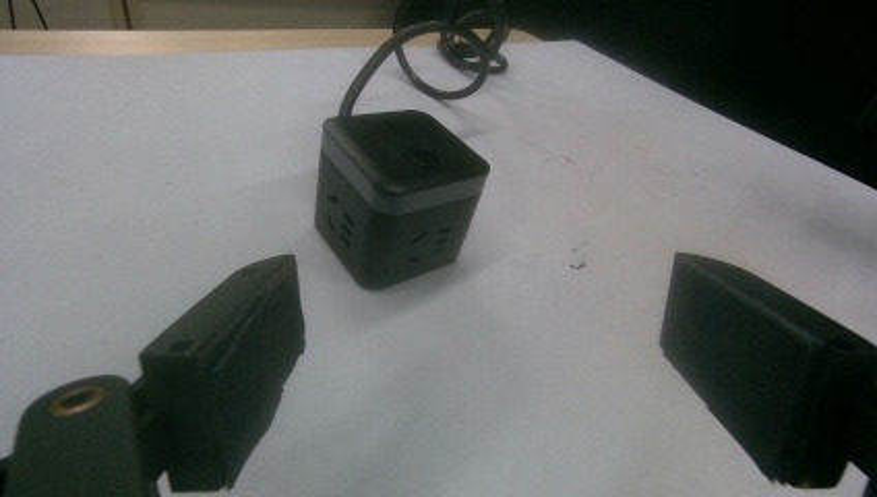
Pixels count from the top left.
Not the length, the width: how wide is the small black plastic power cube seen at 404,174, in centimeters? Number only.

7.3

